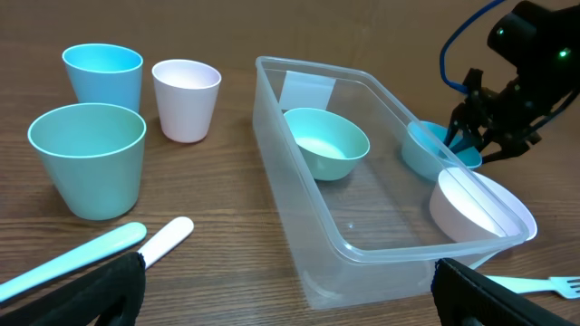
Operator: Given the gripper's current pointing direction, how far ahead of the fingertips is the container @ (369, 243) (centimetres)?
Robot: 18 centimetres
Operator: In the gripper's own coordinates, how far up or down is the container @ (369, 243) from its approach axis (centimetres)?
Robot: down by 15 centimetres
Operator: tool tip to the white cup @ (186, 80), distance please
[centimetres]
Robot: 34 centimetres
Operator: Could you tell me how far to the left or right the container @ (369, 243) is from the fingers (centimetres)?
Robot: right by 9 centimetres
